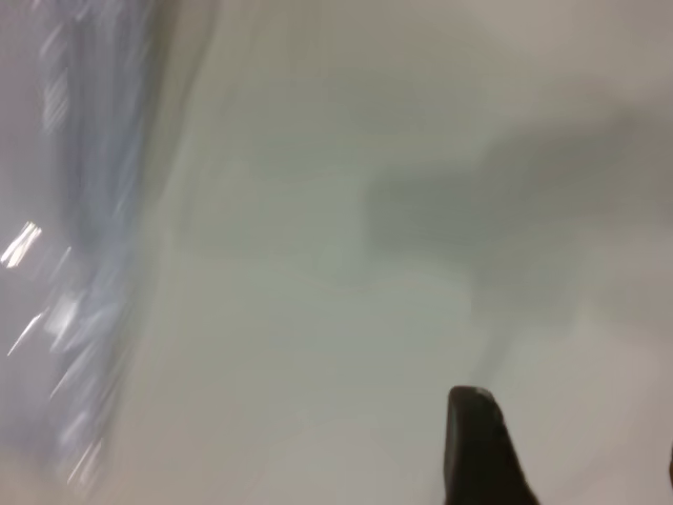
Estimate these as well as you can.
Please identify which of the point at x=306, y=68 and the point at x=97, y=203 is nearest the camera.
the point at x=306, y=68
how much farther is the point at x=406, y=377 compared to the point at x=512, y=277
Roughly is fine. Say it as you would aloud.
twenty-seven millimetres
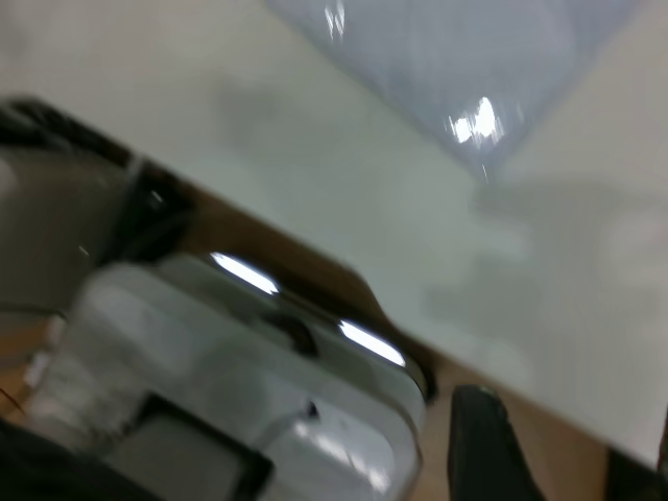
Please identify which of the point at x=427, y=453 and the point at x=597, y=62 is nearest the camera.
the point at x=597, y=62
